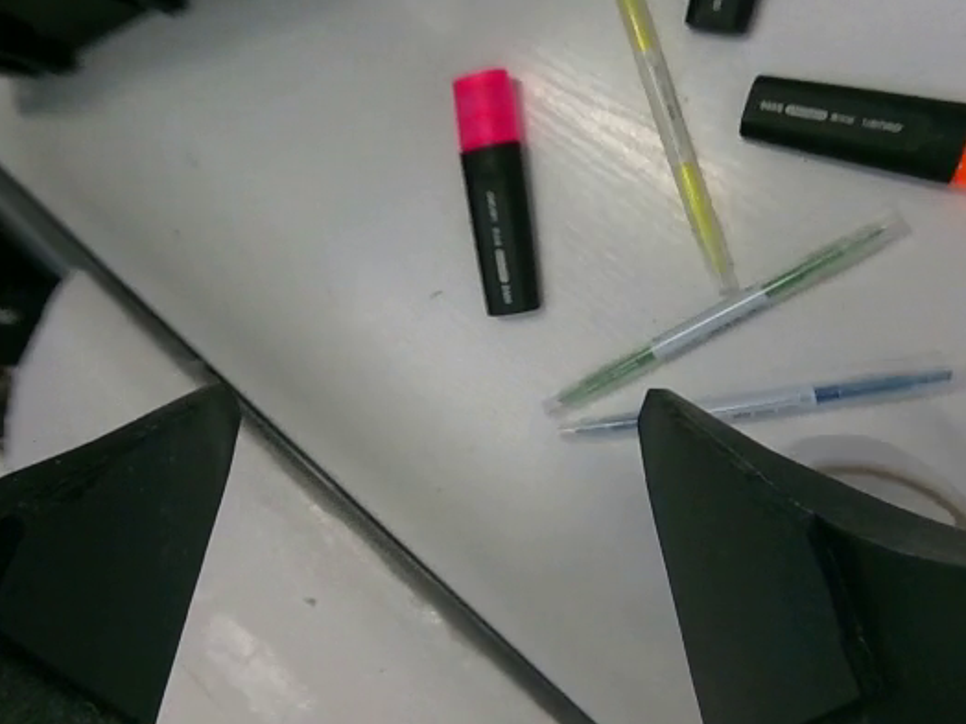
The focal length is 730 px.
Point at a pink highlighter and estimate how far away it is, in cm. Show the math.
Location: (485, 109)
Opposite edges: (482, 70), (511, 313)
Apparent size = √((511 − 482)² + (313 − 70)²) = 245 px
True size ≈ 10.3 cm
Depth = focal length × true size ÷ apparent size = 730 × 10.3 ÷ 245 = 30.7 cm
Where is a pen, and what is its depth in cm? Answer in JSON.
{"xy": [633, 4], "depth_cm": 29.0}
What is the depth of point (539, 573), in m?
0.32
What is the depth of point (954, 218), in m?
0.25
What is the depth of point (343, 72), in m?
0.35
